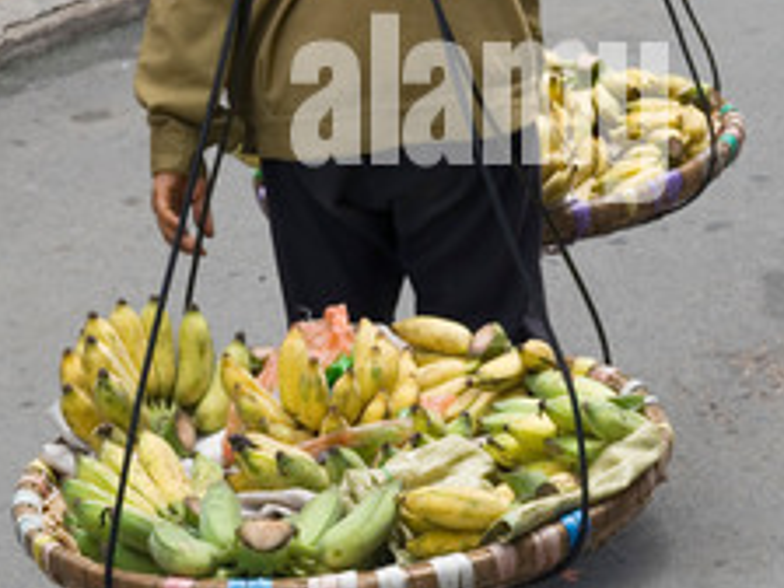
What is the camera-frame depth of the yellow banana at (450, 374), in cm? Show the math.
Edges: (417, 380), (475, 364)
Physical size across the view ≈ 9.6 cm
Size in pixels = sqrt((475 - 417)^2 + (380 - 364)^2) = 60 px
Focal length ≈ 2650 px
Distance = focal length * physical size / size in pixels = 2650 * 9.6 / 60 = 424.0 cm
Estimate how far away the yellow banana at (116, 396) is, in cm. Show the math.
Edges: (99, 368), (124, 432)
Physical size across the view ≈ 10.7 cm
Size in pixels = sqrt((124 - 99)^2 + (432 - 368)^2) = 69 px
Distance = focal length * physical size / size in pixels = 2650 * 10.7 / 69 = 410.9 cm
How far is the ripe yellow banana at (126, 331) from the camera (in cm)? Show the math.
Edges: (112, 308), (142, 364)
Physical size across the view ≈ 10.4 cm
Size in pixels = sqrt((142 - 112)^2 + (364 - 308)^2) = 64 px
Distance = focal length * physical size / size in pixels = 2650 * 10.4 / 64 = 430.6 cm
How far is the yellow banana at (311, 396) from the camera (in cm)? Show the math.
Edges: (313, 357), (313, 435)
Physical size across the view ≈ 12.1 cm
Size in pixels = 435 - 357 = 78 px
Distance = focal length * physical size / size in pixels = 2650 * 12.1 / 78 = 411.1 cm
